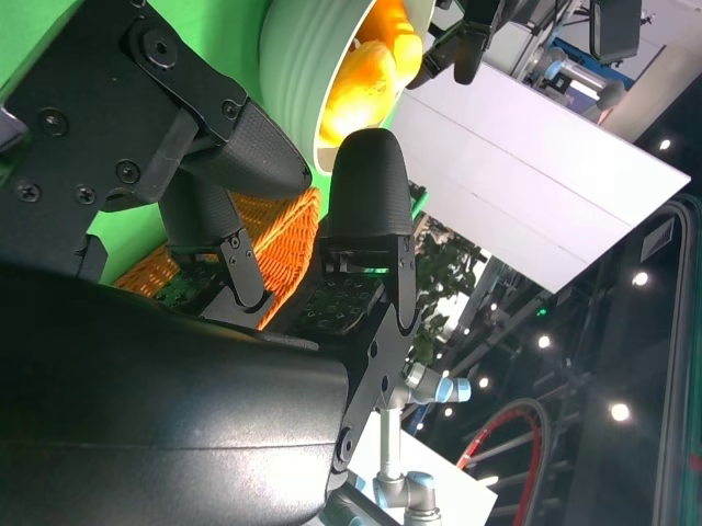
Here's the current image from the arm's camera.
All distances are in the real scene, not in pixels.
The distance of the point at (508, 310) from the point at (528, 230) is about three hundred two centimetres.
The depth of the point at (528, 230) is two hundred fifty-three centimetres.
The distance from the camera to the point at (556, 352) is four hundred eighty-one centimetres.
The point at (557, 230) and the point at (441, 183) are seventy-three centimetres apart.
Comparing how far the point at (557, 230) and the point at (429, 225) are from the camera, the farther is the point at (429, 225).
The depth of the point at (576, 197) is two hundred thirty-one centimetres.
